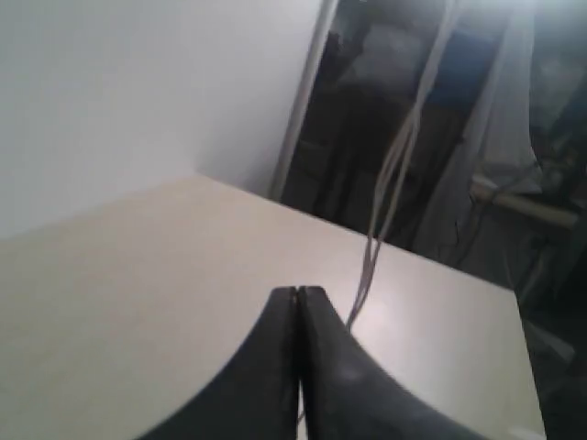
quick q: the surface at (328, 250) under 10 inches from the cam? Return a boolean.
False
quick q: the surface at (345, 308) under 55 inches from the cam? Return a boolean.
True
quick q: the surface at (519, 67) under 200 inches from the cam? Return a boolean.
True
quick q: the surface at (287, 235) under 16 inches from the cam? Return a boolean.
False
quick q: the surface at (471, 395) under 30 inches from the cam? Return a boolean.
True
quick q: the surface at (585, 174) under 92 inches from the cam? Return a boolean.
True
